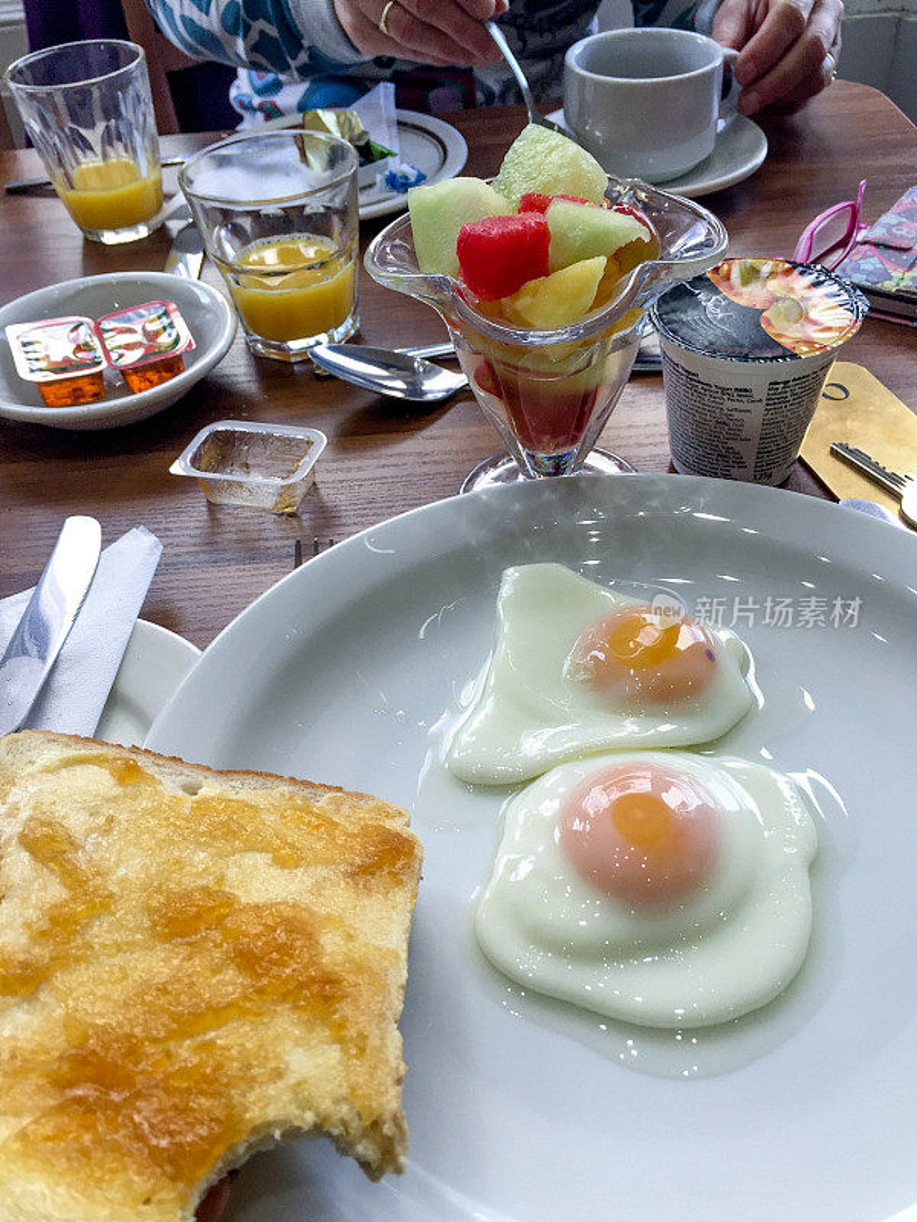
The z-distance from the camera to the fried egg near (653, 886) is 16.6 inches.
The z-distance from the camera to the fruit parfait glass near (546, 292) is 18.3 inches.
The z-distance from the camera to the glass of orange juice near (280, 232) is 24.6 inches.
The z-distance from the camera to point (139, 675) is 18.4 inches.
